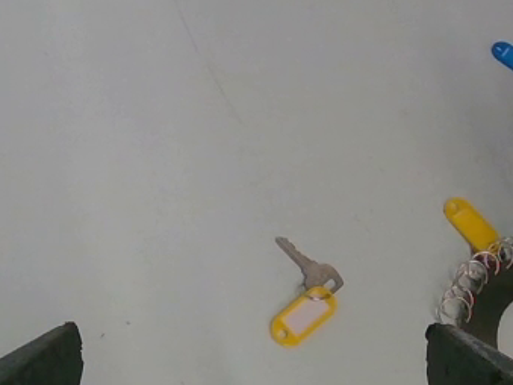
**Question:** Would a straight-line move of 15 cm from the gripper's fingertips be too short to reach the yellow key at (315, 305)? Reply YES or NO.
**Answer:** YES

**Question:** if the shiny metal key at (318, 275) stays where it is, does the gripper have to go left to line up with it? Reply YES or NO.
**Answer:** NO

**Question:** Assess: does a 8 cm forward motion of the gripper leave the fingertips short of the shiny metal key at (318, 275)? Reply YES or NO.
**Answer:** YES

